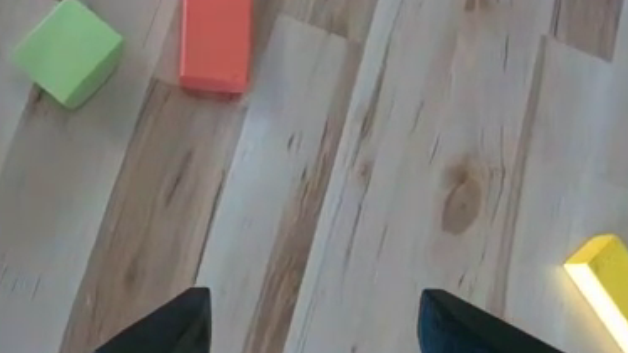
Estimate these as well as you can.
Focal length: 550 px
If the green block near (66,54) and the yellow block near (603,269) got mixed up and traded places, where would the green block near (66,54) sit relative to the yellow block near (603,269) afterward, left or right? right
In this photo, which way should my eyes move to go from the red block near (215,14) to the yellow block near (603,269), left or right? right
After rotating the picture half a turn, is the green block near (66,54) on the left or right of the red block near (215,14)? right
